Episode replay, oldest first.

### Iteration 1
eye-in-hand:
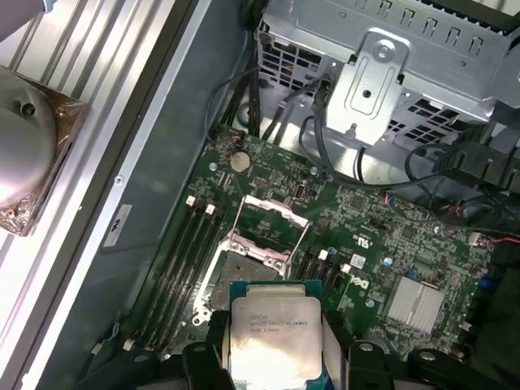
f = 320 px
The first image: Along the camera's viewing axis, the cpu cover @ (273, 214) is 320 millimetres out.

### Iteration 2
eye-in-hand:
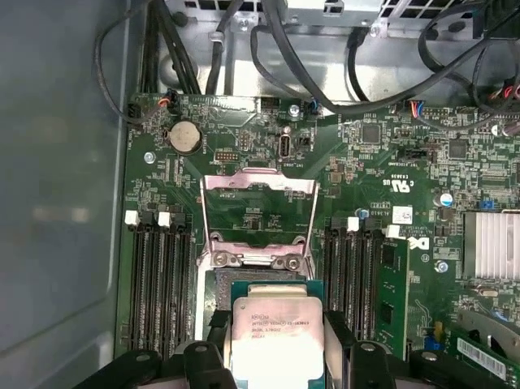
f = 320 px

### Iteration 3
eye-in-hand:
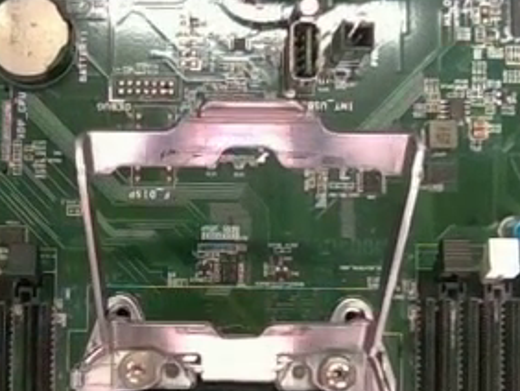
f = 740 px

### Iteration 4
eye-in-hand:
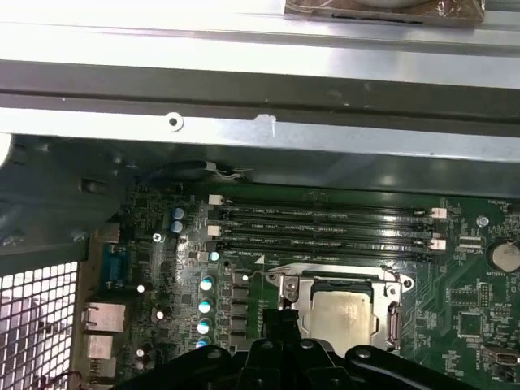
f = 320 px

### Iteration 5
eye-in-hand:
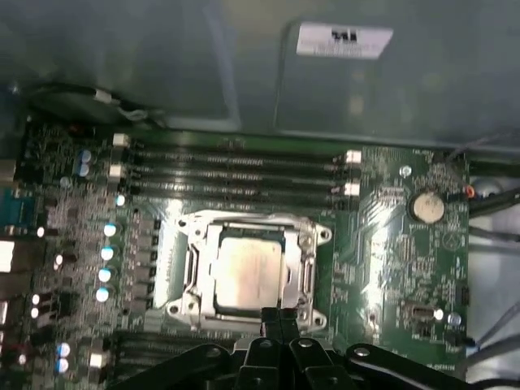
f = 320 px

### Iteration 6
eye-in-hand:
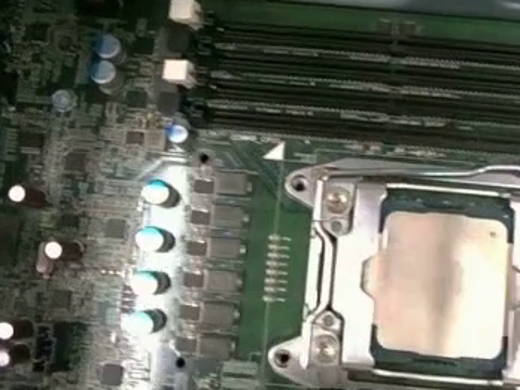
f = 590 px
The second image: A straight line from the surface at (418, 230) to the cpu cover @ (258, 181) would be 110 millimetres long.
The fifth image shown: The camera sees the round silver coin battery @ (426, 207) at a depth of 208 millimetres.
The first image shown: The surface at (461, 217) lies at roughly 314 millimetres from the camera.
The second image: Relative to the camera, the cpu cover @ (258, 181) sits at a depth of 209 millimetres.
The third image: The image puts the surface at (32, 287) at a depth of 158 millimetres.
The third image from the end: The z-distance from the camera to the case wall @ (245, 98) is 80 millimetres.
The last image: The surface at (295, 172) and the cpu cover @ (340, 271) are 35 millimetres apart.
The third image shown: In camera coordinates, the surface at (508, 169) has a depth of 182 millimetres.
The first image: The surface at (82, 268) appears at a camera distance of 172 millimetres.
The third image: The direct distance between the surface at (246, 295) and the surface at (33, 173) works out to 59 millimetres.
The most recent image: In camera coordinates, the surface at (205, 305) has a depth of 187 millimetres.
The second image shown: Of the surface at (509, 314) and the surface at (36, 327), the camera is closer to the surface at (36, 327).
